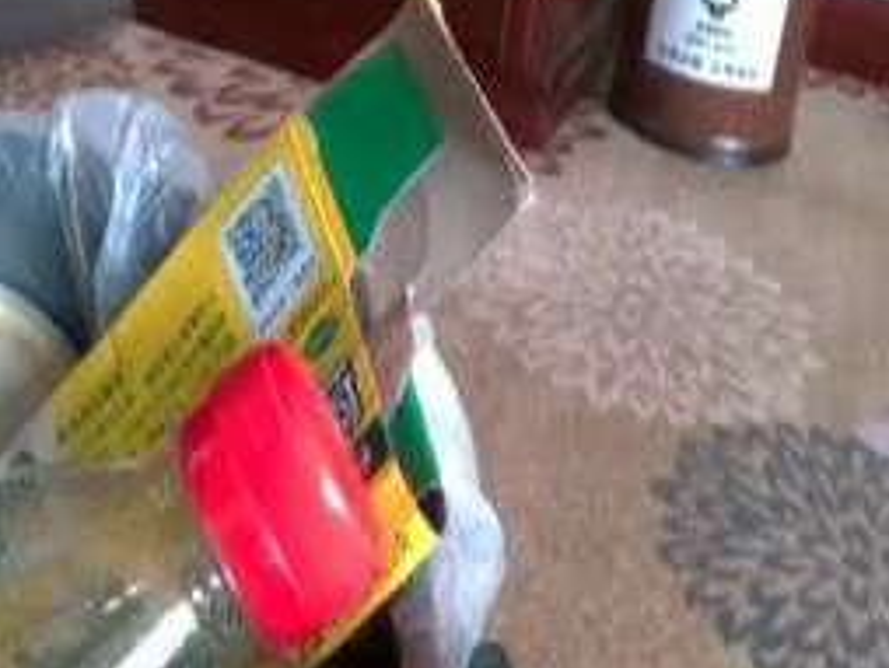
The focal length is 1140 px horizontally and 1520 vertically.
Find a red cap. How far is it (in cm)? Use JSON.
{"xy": [274, 477], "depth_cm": 15.1}
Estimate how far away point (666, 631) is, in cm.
73.4
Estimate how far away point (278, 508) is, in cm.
15.0
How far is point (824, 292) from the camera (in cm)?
111.3
